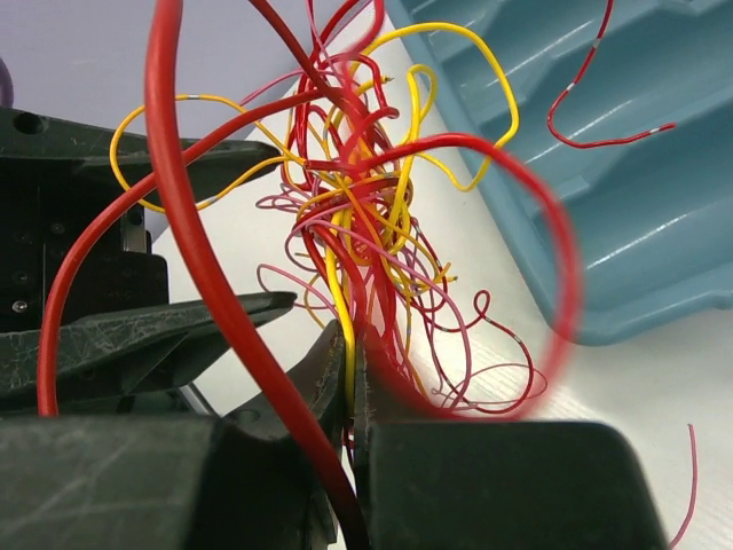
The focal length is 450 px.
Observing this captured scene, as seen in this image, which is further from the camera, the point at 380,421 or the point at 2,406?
the point at 2,406

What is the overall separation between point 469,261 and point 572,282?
0.094m

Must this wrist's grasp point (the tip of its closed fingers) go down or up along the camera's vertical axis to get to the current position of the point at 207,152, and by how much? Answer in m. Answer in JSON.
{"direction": "up", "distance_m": 0.063}

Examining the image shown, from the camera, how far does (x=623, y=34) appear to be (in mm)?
382

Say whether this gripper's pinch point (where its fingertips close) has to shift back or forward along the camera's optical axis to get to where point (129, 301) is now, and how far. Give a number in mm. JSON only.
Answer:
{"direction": "forward", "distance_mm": 39}

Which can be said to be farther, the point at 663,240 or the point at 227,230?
the point at 227,230

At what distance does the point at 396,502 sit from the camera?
0.030 meters

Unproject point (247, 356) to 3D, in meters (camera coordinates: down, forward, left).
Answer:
(0.011, 0.064, 0.017)

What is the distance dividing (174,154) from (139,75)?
635 mm

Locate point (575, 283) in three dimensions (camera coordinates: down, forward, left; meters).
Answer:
(0.004, 0.352, -0.162)

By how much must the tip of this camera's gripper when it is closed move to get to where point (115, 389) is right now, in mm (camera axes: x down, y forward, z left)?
(21, 16, 88)

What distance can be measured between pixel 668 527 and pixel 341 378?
0.916 feet

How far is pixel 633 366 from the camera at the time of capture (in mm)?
316

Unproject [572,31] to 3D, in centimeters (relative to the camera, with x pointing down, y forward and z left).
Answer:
(-26.0, 47.1, -21.4)

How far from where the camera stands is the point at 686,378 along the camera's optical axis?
0.981ft

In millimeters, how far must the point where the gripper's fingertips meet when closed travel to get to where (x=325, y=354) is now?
36

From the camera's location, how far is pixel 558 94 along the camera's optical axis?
0.409 metres

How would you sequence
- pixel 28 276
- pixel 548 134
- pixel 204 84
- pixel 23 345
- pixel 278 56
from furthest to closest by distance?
pixel 278 56
pixel 204 84
pixel 548 134
pixel 28 276
pixel 23 345

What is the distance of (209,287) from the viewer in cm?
6.2

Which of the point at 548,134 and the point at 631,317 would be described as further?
the point at 548,134

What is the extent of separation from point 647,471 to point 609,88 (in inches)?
12.65

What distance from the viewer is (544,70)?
1.298 feet

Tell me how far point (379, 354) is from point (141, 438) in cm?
8.2

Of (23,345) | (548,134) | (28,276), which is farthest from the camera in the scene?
(548,134)

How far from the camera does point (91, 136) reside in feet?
0.510

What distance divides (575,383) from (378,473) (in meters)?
0.337

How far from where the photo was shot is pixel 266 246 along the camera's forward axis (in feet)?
1.805
